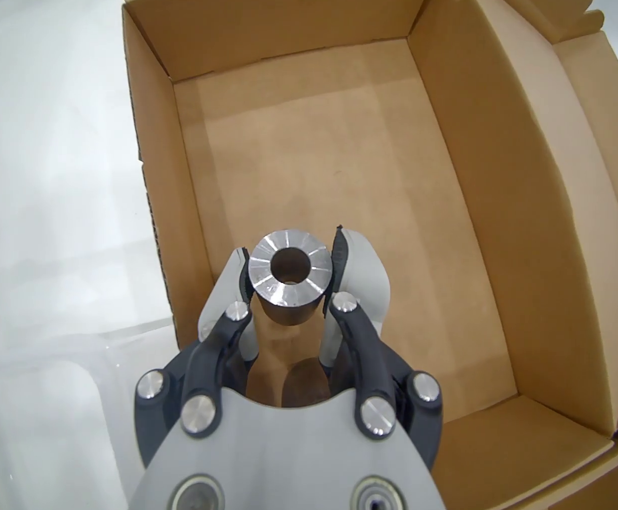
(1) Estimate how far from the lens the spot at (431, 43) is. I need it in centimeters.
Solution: 17.1 cm.
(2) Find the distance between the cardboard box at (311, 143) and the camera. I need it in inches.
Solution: 7.1 in.
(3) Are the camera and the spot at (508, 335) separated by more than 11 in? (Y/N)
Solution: N.
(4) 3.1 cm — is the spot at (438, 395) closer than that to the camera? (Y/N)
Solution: N.
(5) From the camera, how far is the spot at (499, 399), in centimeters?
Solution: 17.5 cm.
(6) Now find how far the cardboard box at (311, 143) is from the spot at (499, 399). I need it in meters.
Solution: 0.240 m.
